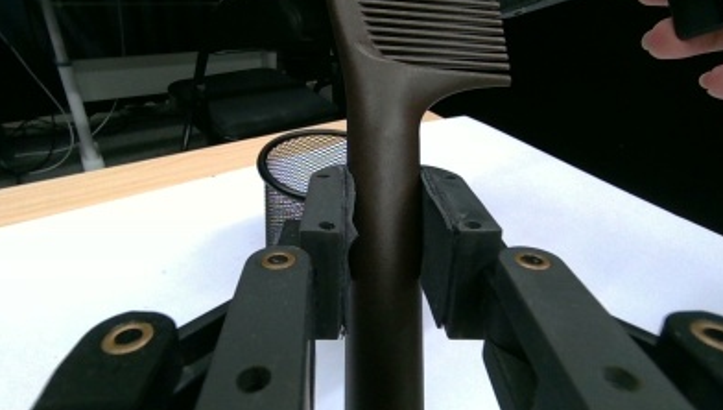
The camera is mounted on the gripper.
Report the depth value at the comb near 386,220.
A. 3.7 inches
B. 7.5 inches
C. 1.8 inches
A
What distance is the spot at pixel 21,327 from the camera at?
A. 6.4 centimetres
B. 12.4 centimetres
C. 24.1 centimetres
C
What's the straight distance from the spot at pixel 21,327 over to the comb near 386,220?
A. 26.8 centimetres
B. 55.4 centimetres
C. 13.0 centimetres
A
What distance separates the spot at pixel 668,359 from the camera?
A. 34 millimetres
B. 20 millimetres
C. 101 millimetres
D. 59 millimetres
D
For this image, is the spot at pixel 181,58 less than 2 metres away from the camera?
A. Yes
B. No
A
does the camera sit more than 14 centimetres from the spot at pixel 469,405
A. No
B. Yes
B
